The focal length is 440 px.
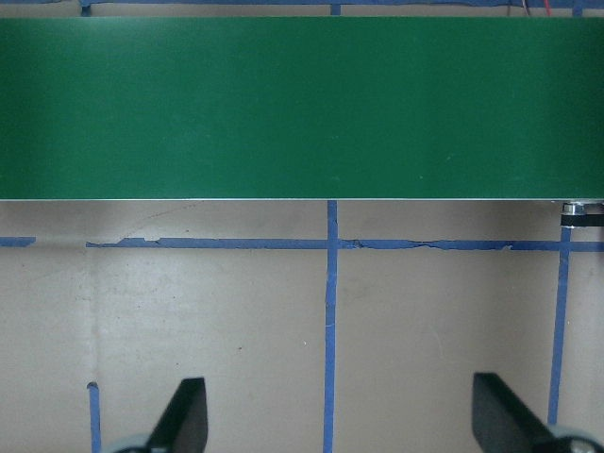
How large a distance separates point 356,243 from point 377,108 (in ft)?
0.46

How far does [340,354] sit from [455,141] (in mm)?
240

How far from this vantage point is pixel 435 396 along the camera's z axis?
1.511 feet

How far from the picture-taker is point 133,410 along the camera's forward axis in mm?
460

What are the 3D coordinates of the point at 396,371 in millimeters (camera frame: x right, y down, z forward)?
(97, 151, 458)

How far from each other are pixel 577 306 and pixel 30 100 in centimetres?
55.1

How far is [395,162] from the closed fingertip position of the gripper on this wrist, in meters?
0.24

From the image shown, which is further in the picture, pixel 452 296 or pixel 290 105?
pixel 452 296

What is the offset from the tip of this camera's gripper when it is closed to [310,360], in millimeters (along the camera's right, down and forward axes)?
(-4, 81, 296)

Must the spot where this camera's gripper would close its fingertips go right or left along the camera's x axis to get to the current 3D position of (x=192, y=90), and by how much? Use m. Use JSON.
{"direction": "left", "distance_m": 0.104}

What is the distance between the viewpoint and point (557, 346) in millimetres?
457

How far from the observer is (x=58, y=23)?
14.12 inches

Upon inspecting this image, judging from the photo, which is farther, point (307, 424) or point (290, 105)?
point (307, 424)

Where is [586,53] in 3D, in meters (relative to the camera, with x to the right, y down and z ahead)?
(0.235, -0.144, 0.363)

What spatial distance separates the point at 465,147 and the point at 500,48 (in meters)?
0.09

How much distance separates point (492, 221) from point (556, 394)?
198 millimetres

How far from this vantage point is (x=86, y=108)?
0.36 metres

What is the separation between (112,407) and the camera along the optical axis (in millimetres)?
460

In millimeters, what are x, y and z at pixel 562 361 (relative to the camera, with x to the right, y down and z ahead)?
(270, 142, 458)

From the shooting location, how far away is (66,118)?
14.36 inches

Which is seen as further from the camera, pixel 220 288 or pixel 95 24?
pixel 220 288

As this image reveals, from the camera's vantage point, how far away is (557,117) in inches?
14.46

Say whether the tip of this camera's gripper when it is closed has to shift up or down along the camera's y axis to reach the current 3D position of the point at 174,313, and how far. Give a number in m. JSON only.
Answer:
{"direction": "down", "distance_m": 0.032}

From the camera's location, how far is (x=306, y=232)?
17.47 inches

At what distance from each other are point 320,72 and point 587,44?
22.3 cm
